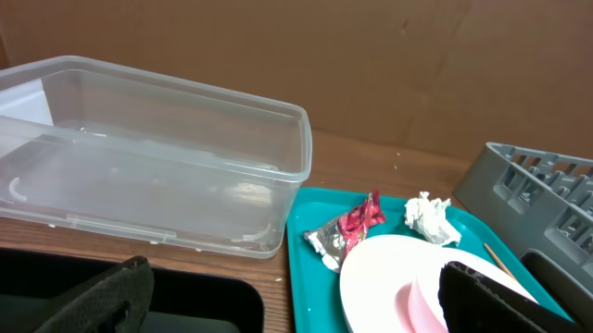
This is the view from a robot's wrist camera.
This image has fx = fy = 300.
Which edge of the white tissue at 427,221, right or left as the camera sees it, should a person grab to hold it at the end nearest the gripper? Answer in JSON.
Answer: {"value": "left"}
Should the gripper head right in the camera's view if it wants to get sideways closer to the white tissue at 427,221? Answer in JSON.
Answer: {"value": "yes"}
